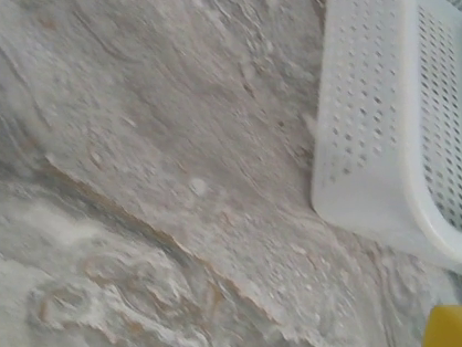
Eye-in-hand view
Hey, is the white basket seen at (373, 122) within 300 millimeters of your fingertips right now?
Yes.
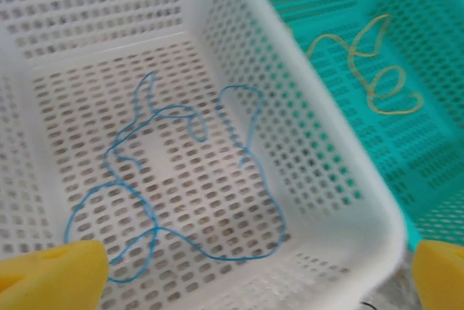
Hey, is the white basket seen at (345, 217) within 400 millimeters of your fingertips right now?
Yes.
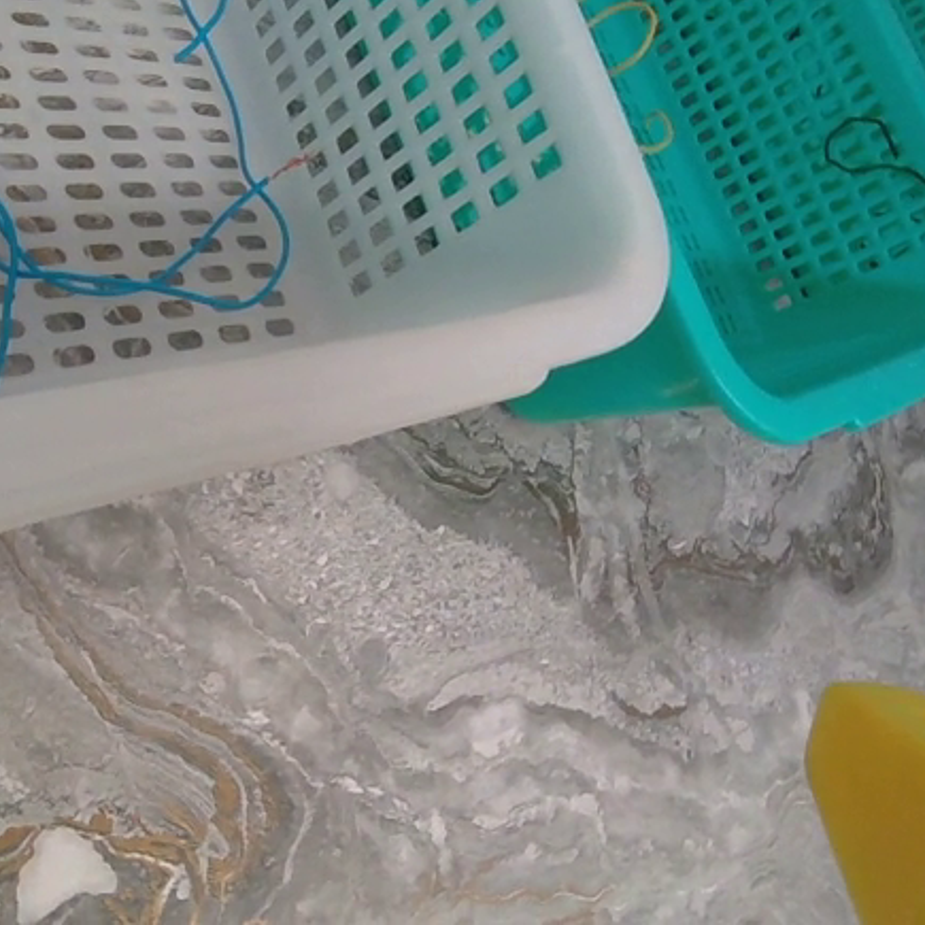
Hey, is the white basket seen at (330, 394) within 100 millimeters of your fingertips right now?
Yes.
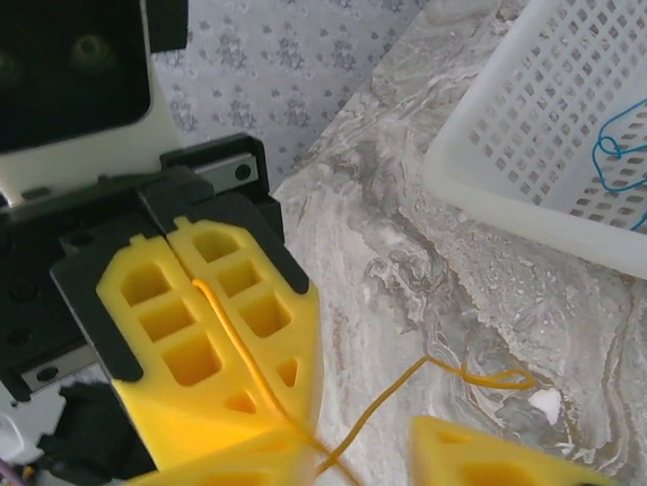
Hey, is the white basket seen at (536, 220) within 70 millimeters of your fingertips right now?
No.
